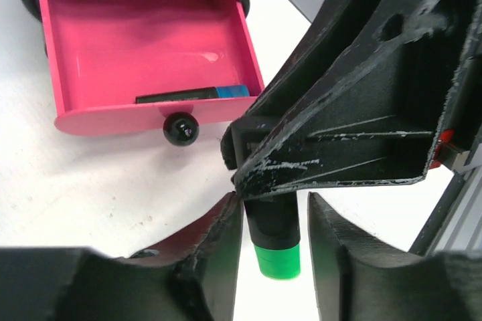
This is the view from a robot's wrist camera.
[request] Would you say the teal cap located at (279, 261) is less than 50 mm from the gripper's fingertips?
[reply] Yes
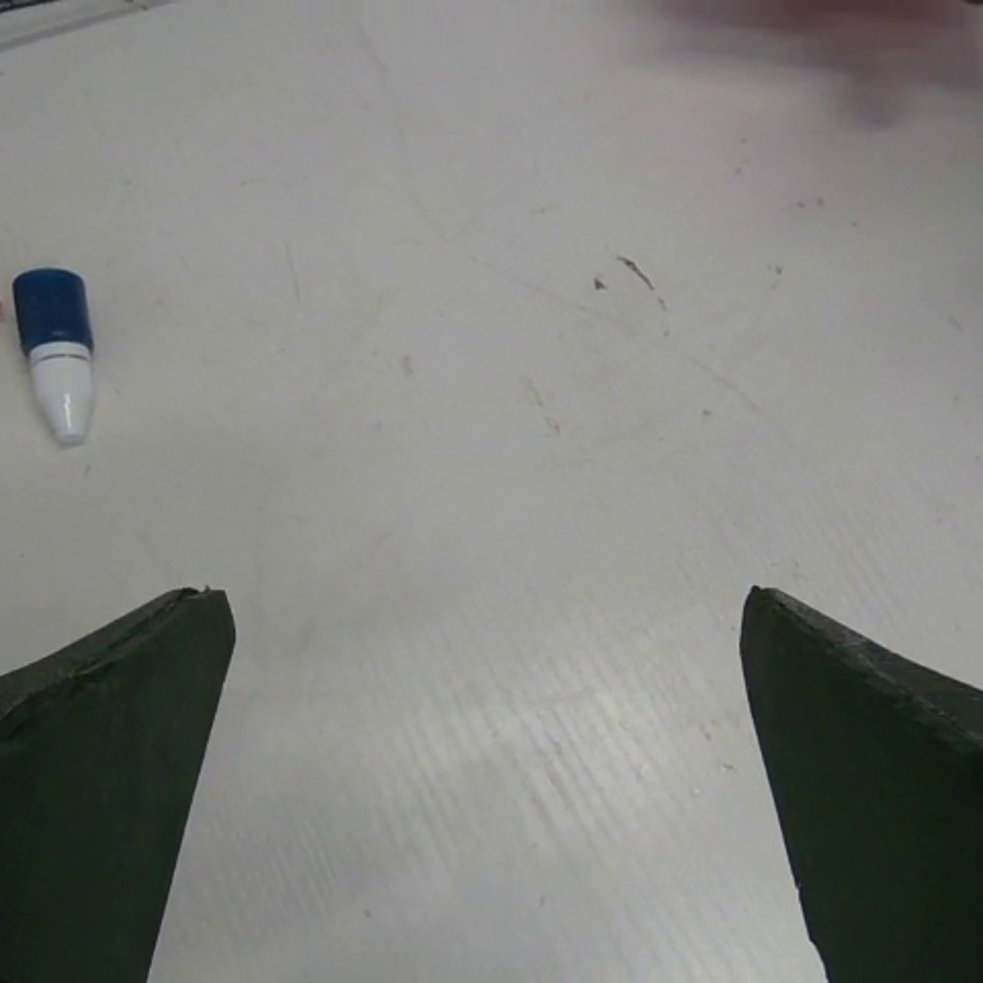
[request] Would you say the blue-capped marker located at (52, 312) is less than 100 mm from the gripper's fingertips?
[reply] No
